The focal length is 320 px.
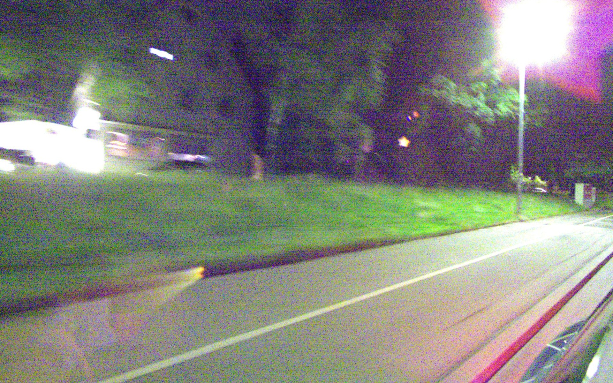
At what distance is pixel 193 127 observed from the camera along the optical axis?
66.9 feet

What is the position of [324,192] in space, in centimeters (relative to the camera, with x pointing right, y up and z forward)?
(62, -14, 886)

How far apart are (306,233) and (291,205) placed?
1.53 m

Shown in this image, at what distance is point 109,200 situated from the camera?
6458 millimetres

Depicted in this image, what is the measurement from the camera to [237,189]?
877 centimetres

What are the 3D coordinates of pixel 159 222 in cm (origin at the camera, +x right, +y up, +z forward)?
(-275, -63, 609)

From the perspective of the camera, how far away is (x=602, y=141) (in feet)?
84.4

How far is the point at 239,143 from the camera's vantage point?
888 inches

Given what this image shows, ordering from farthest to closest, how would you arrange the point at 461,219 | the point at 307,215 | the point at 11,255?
1. the point at 461,219
2. the point at 307,215
3. the point at 11,255

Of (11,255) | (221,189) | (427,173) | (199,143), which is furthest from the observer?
(427,173)

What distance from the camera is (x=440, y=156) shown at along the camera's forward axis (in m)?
21.2

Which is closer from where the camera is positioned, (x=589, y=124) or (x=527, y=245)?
(x=527, y=245)

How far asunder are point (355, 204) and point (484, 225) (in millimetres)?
4925

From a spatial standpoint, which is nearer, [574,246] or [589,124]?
[574,246]

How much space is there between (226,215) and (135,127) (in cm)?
1490

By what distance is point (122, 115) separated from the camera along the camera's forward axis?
17.8 metres

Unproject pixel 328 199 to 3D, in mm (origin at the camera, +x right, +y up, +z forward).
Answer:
(758, -343, 9224)

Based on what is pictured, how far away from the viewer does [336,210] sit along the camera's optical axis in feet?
27.9

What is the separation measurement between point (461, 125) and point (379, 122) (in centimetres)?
494

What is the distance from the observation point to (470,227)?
10368 millimetres

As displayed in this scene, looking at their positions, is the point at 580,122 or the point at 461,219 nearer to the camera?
the point at 461,219

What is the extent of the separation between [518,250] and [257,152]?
2404 centimetres

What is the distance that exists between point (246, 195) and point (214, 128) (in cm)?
1442
